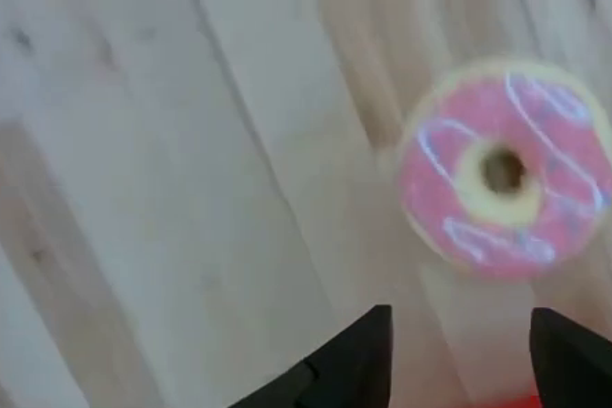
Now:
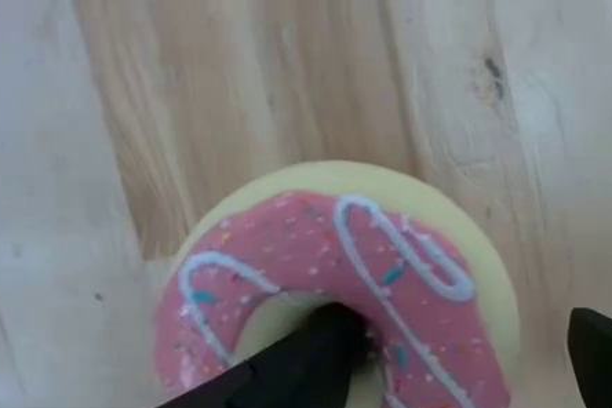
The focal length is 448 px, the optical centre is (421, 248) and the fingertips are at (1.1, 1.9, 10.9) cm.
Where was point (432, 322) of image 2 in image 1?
[569, 137]
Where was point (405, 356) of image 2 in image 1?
[553, 163]
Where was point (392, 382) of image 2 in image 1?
[548, 180]
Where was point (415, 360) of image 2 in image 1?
[560, 164]
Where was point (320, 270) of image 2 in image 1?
[500, 120]
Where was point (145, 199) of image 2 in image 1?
[363, 109]
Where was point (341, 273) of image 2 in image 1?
[511, 120]
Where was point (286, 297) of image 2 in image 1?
[481, 139]
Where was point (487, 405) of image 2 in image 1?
[605, 186]
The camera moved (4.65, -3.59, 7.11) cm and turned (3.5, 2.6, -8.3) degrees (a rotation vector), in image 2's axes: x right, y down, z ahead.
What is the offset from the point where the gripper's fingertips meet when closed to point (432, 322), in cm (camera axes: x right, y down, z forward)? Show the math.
In image 1: (569, 137)
Lens distortion: small
Corrected for the turn = (569, 137) rotated by (-3.5, -2.6, 8.3) degrees = (557, 187)
Shift in y = 187 - 322 = -135 px
Pixels from centre = 187 - 248 = -61 px
Depth = (focal length * move down - pixels from centre * move ahead) / shift = (448 * (-3.59) - (-61) * 7.11) / (-135) = (-1608.32 - (-433.71)) / (-135) = -1174.61 / (-135) = 8.7 cm
Right of the camera = (x - centre x) * depth / focal length = (432 - 421) * 8.7 / 448 = 0.2 cm
Down from the camera = (y - centre y) * depth / focal length = (322 - 248) * 8.7 / 448 = 1.4 cm
Offset = (right, down, depth) - fingertips = (0.2, 1.4, 8.7) - (1.1, 1.9, 10.9) = (-0.9, -0.5, -2.2) cm
Between the fingers? maybe
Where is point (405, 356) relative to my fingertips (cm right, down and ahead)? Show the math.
In image 1: (553, 163)
Lens distortion: small
Corrected for the turn = (553, 163) rotated by (-3.5, -2.6, 8.3) degrees = (539, 210)
Shift in y = 210 - 356 = -146 px
Pixels from centre = 210 - 248 = -38 px
Depth = (focal length * move down - pixels from centre * move ahead) / shift = (448 * (-3.59) - (-38) * 7.11) / (-146) = (-1608.32 - (-270.18)) / (-146) = -1338.14 / (-146) = 9.2 cm
Right of the camera = (x - centre x) * depth / focal length = (405 - 421) * 9.2 / 448 = -0.3 cm
Down from the camera = (y - centre y) * depth / focal length = (356 - 248) * 9.2 / 448 = 2.2 cm
Offset = (right, down, depth) - fingertips = (-0.3, 2.2, 9.2) - (1.1, 1.9, 10.9) = (-1.4, 0.3, -1.7) cm
Between the fingers? yes
